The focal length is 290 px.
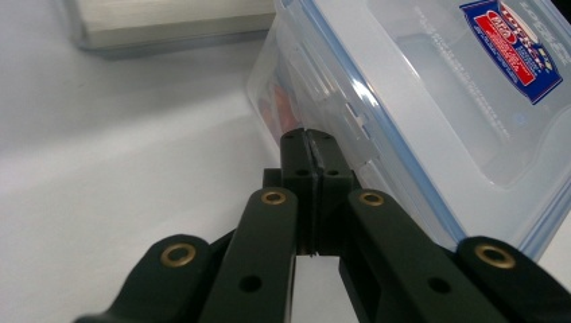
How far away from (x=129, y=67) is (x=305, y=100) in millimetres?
82

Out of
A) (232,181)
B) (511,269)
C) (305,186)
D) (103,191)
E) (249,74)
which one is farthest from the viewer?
(249,74)

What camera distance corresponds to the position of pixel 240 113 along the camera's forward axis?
14.4 cm

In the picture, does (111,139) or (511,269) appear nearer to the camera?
(511,269)

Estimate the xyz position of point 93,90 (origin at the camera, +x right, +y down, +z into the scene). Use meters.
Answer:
(-0.080, -0.029, 0.120)

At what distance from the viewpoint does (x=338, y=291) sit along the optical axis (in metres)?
0.130

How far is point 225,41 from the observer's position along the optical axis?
0.157m

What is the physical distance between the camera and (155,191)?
0.380 feet

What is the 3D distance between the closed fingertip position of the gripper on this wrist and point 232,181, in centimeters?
3.8

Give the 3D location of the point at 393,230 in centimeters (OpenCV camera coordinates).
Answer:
(2.4, 1.6, 6.6)

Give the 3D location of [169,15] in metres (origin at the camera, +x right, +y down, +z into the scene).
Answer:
(-0.054, -0.068, 0.135)

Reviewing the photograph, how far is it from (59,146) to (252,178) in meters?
0.075

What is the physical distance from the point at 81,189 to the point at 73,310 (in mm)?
40

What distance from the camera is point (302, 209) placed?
85mm

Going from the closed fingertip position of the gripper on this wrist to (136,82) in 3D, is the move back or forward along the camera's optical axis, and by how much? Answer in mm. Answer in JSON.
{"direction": "forward", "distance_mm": 21}

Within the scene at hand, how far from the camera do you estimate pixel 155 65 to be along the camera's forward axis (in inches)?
5.34

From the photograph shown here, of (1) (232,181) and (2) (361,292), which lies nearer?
(2) (361,292)

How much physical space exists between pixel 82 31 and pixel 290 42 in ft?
0.285

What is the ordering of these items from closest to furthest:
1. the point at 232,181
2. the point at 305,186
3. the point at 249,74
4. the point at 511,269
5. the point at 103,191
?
the point at 511,269 → the point at 305,186 → the point at 103,191 → the point at 232,181 → the point at 249,74

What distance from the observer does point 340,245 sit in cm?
8.5

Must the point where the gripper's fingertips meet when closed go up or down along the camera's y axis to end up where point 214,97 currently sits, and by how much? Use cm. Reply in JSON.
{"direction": "up", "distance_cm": 2.7}

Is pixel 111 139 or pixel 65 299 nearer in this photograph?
pixel 65 299

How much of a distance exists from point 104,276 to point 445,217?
0.372 ft

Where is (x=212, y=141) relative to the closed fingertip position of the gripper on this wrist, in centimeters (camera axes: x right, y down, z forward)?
(-3.8, -0.4, 2.5)

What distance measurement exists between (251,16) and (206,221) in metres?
0.110

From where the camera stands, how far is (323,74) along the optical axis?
0.100 m

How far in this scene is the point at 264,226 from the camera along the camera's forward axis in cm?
6.7
